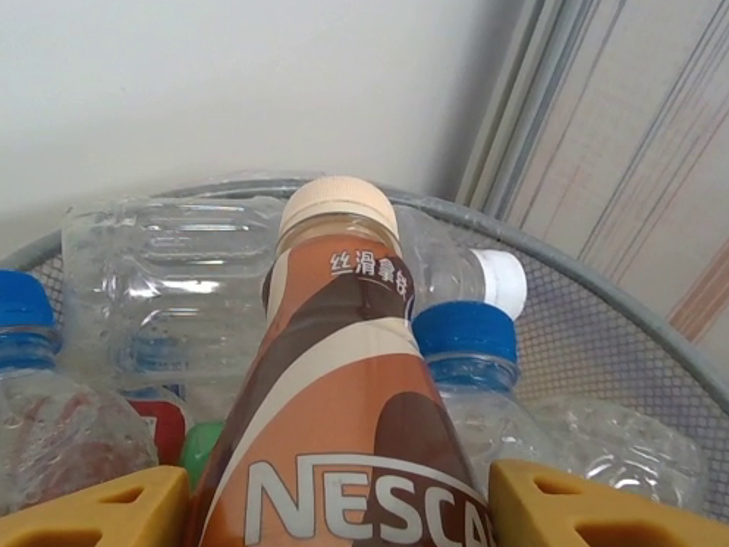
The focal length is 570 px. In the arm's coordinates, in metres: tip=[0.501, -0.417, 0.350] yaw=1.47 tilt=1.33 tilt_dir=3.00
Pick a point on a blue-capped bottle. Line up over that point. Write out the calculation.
Blue-capped bottle: at (12, 436)
Spot straight below the gripper: (336, 487)
Error right in the image ≈ -0.067 m
Error up in the image ≈ 0.022 m
Image right, in the arm's axes = (cos(yaw), sin(yaw)) = (cos(1.47), sin(1.47)) = (0.101, 0.995)
Image up, in the arm's axes = (-sin(yaw), cos(yaw)) = (-0.995, 0.101)
Move = error right × image right + error up × image up = -0.067 × (0.101, 0.995) + 0.022 × (-0.995, 0.101) = (-0.029, -0.064) m
Goal = tip + move = (0.501, -0.417) + (-0.029, -0.064) = (0.472, -0.481) m
Distance to move = √((-0.029)² + (-0.064)²) = 0.070 m
Lined up to begin with (within 0.02 m)? 0.070 ≥ 0.02, so no
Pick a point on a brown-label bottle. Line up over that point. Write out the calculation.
Brown-label bottle: at (339, 518)
Spot straight below the gripper: (336, 487)
Error right in the image ≈ -0.002 m
Error up in the image ≈ -0.015 m
Image right, in the arm's axes = (cos(yaw), sin(yaw)) = (cos(1.47), sin(1.47)) = (0.101, 0.995)
Image up, in the arm's axes = (-sin(yaw), cos(yaw)) = (-0.995, 0.101)
Move = error right × image right + error up × image up = -0.002 × (0.101, 0.995) + (-0.015) × (-0.995, 0.101) = (0.015, -0.004) m
Goal = tip + move = (0.501, -0.417) + (0.015, -0.004) = (0.516, -0.421) m
Distance to move = √(0.015² + (-0.004)²) = 0.016 m
Lined up to begin with (within 0.02 m)? 0.016 < 0.02, so yes
